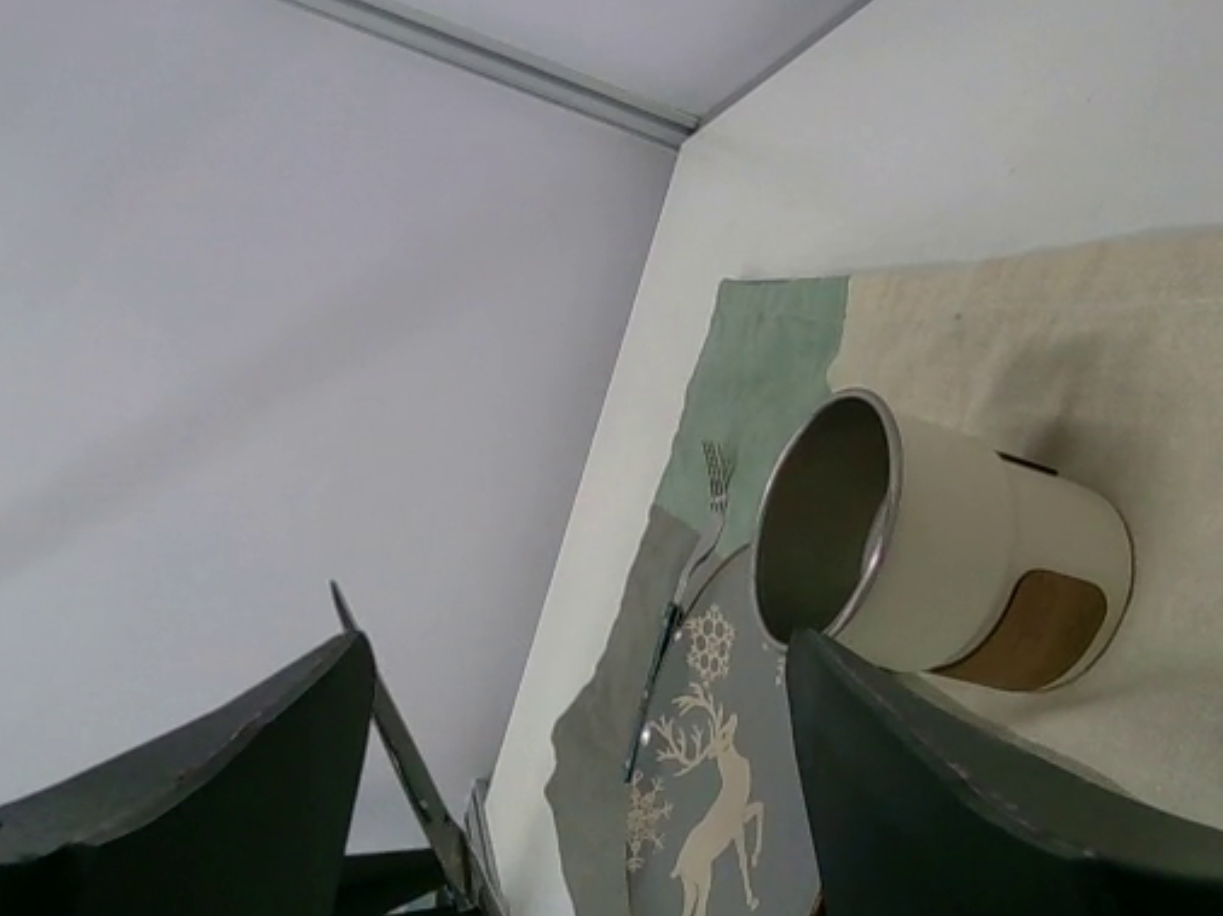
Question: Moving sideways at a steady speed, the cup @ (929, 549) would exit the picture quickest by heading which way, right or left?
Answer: right

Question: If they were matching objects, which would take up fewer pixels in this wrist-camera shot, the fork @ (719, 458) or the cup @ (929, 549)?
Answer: the fork

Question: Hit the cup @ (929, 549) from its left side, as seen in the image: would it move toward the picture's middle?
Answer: no

